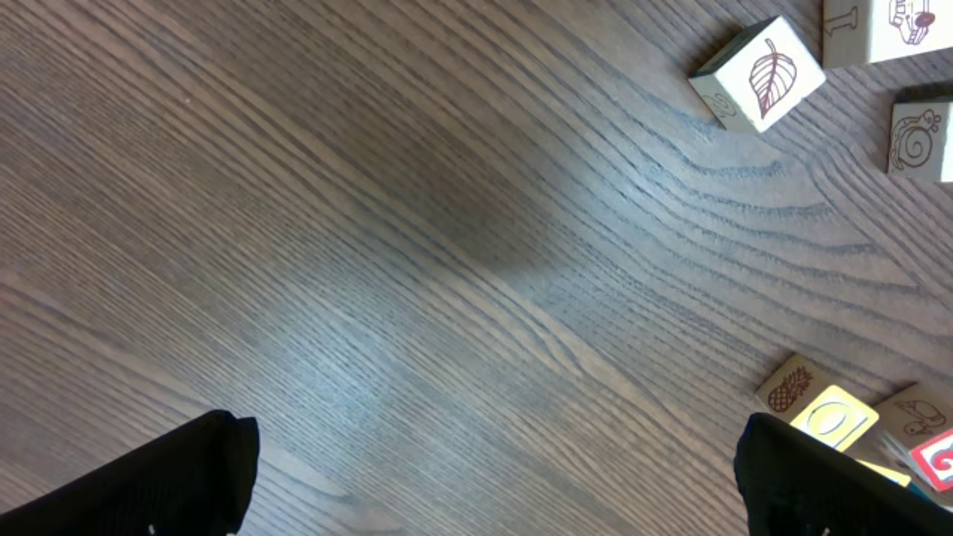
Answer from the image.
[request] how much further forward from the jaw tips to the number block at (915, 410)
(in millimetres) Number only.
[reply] 108
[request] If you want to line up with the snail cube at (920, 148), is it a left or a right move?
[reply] right
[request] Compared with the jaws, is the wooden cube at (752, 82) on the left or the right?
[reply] right
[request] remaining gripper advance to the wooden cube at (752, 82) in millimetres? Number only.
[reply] 120
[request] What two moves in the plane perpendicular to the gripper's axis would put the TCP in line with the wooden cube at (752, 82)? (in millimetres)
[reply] right by 102 and up by 56
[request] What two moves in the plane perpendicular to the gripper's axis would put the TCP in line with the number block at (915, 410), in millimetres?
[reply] right by 212 and down by 91
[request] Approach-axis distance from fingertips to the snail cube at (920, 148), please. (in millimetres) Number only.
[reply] 123
